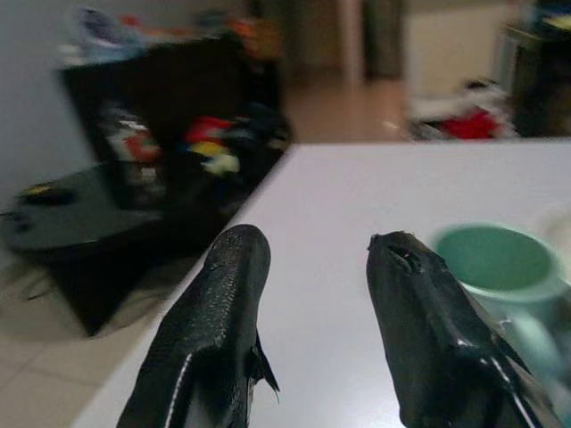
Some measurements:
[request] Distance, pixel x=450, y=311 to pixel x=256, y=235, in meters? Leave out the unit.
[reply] 0.046
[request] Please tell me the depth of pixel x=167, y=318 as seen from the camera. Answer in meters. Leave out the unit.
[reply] 0.067
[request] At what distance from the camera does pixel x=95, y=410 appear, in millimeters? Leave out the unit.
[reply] 296
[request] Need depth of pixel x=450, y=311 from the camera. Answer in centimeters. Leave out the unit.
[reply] 6.3
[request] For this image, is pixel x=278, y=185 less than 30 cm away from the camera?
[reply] nope
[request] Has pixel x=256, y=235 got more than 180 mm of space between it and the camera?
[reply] nope
